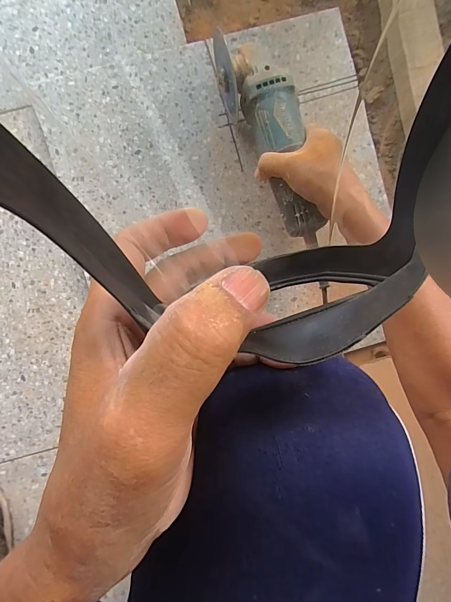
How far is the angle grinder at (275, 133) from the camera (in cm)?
42.2
